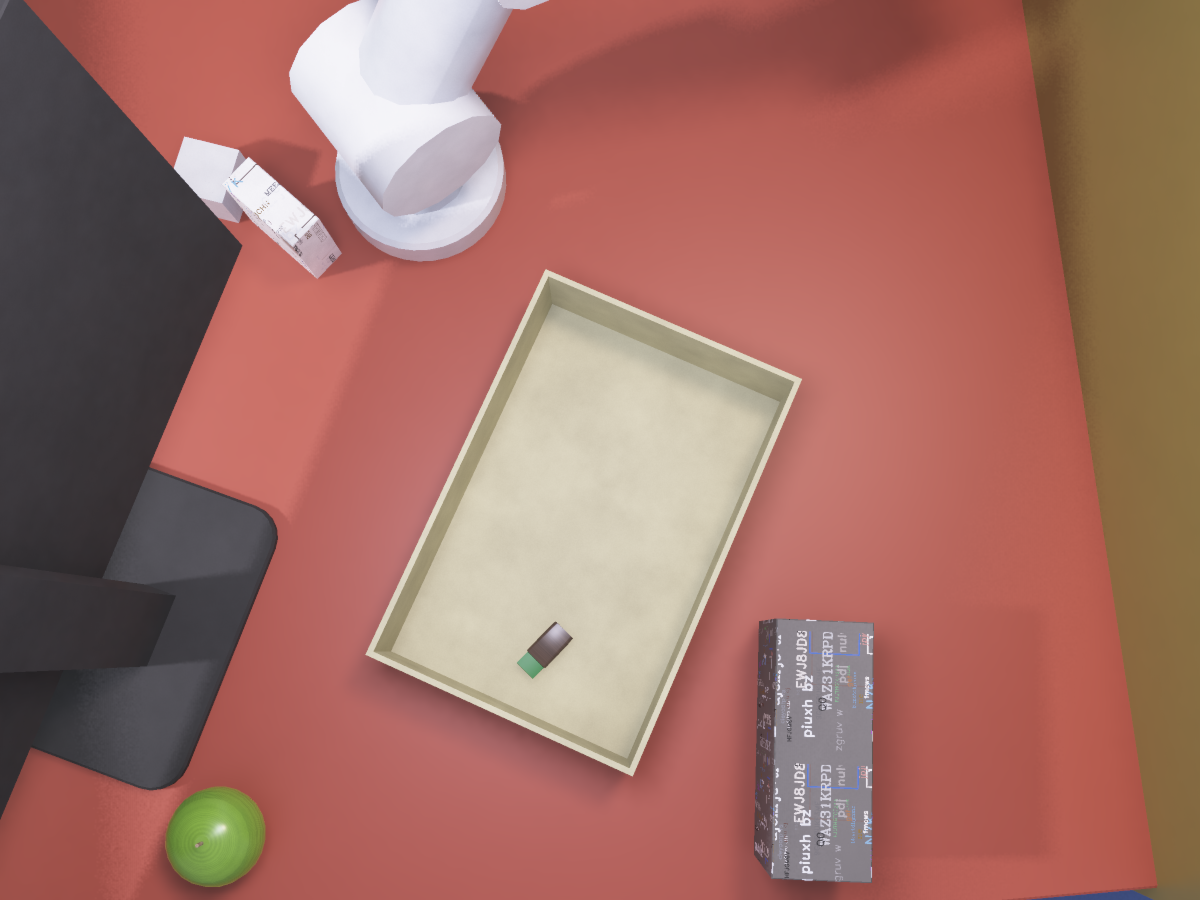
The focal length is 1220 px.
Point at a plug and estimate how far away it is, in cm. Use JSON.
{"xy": [544, 650], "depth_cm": 90.0}
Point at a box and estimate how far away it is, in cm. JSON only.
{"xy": [814, 750], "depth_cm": 80.7}
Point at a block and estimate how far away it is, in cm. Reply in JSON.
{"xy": [210, 174], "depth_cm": 92.4}
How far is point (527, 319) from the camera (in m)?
0.87
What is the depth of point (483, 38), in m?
0.75
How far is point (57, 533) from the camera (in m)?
0.75
